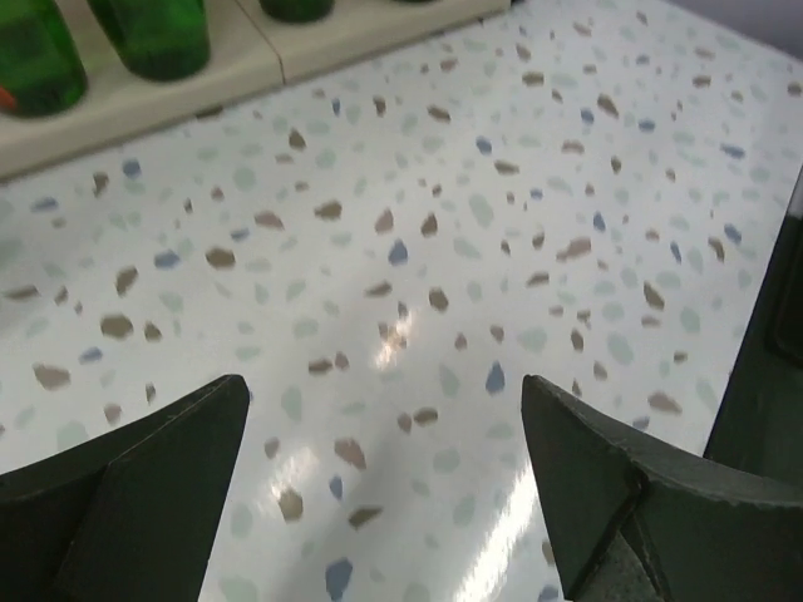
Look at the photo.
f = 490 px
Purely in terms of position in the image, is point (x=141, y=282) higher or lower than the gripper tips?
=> Point (x=141, y=282) is higher in the image.
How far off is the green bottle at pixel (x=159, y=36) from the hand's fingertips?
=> About 0.294 meters straight-line.
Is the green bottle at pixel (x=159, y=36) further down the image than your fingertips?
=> No.
